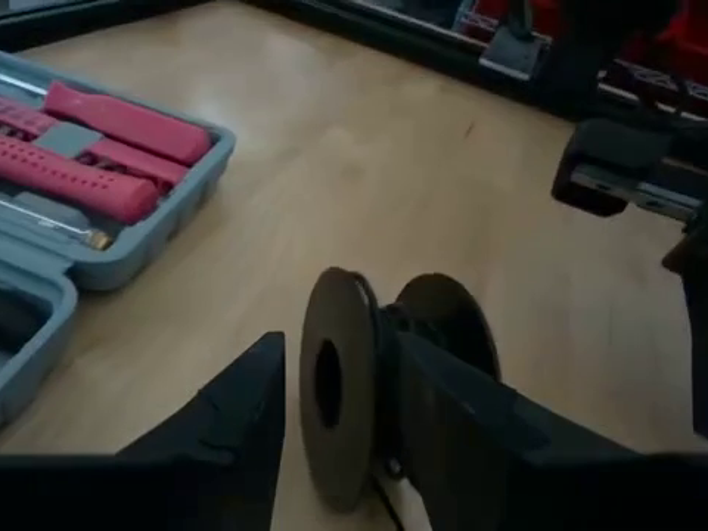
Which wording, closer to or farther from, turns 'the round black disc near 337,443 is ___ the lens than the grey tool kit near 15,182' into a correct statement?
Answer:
Closer to.
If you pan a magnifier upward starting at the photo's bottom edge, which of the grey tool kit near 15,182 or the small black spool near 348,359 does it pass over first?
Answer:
The small black spool.
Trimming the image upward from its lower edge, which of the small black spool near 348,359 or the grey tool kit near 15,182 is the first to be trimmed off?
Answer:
The small black spool.
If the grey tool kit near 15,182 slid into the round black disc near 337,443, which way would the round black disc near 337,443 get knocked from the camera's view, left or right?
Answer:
Right.
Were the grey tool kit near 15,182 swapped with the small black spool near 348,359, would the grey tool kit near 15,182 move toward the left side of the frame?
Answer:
No.
